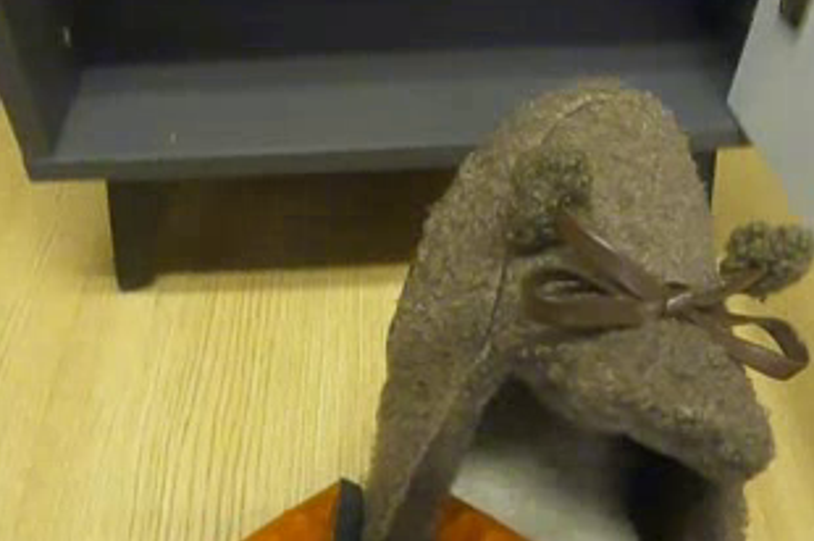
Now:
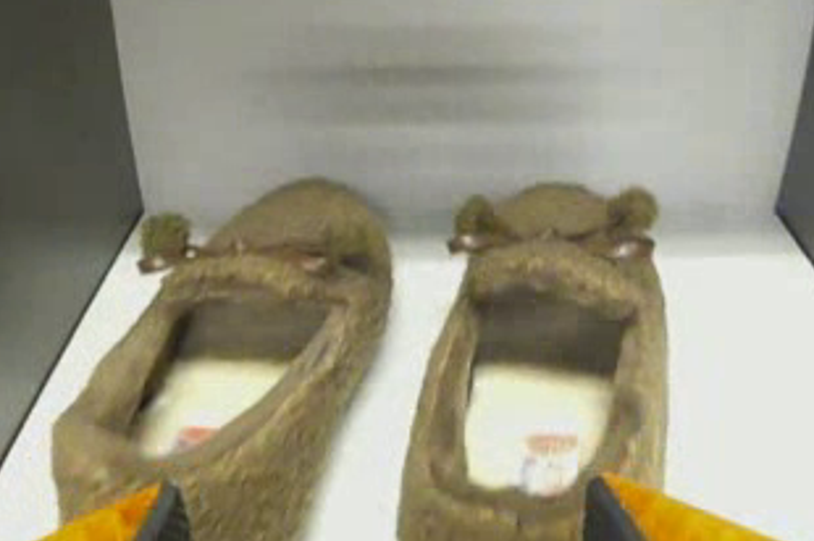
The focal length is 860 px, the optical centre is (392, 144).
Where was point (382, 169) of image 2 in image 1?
out of view
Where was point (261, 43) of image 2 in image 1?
out of view
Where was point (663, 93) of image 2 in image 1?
out of view
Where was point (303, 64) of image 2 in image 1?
out of view
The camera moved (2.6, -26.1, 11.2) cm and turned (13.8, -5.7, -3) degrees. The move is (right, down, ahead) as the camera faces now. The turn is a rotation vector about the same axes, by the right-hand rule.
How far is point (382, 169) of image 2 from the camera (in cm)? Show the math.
Same point in image 1: out of view, so can't triangulate
Estimated depth ≈ 42.6 cm
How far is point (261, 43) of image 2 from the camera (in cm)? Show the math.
Same point in image 1: out of view, so can't triangulate
Estimated depth ≈ 39.8 cm
